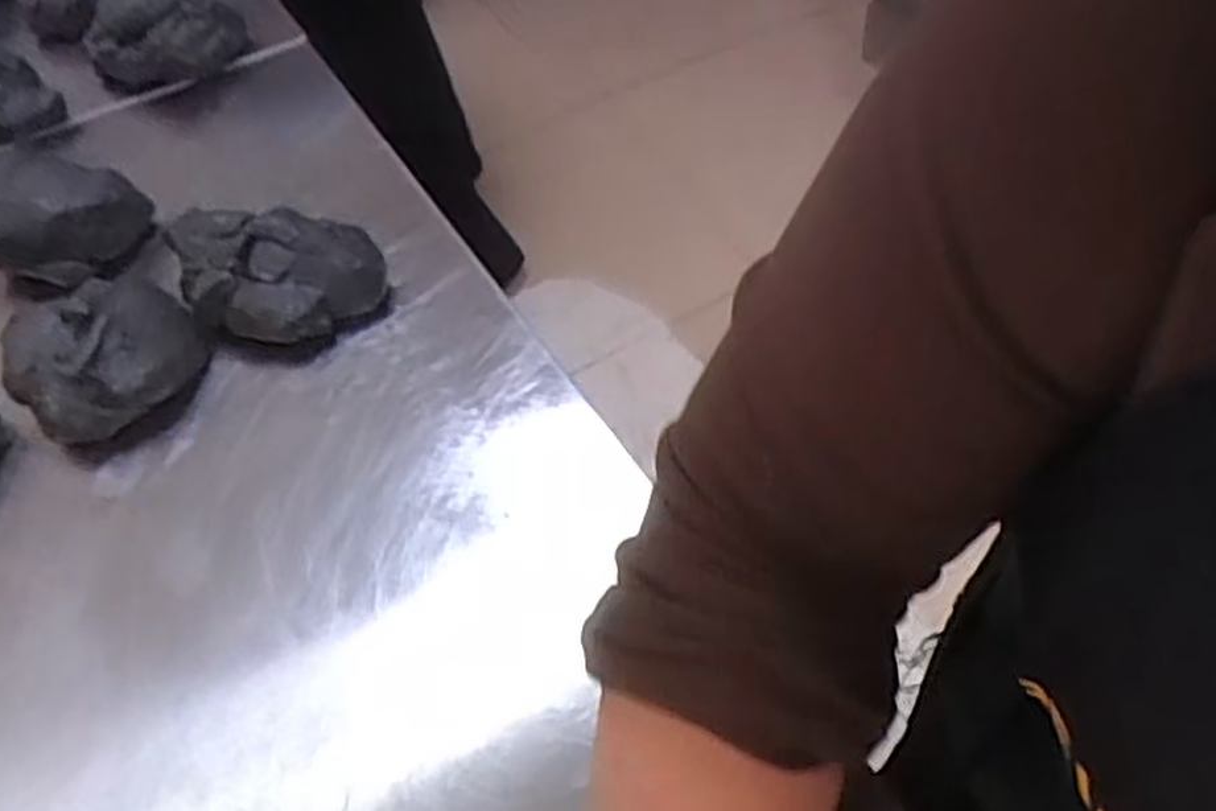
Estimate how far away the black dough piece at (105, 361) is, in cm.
49.3
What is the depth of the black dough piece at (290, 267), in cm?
52.0
